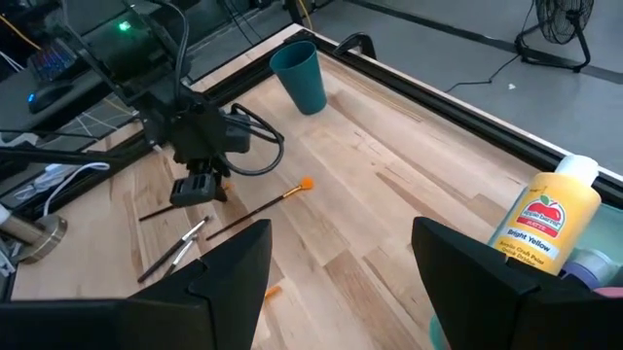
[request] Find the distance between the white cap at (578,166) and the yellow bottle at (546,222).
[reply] Approximately 63 mm
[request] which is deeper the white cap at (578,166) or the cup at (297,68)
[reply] The cup
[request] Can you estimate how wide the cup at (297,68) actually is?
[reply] Approximately 67 mm
